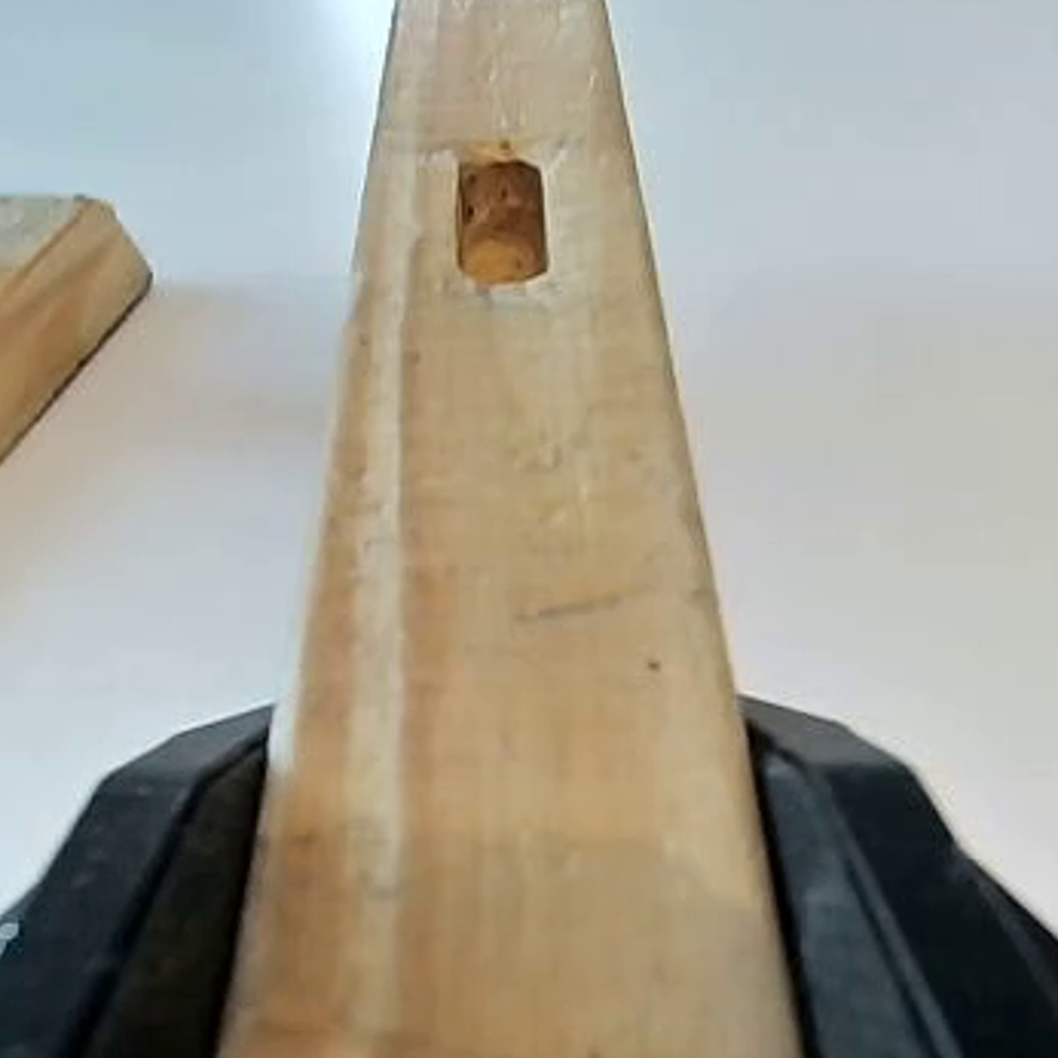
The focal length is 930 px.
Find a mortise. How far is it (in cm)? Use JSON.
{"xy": [496, 194], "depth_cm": 12.8}
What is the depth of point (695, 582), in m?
0.091
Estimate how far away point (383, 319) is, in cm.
11.2
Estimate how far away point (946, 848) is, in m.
0.064
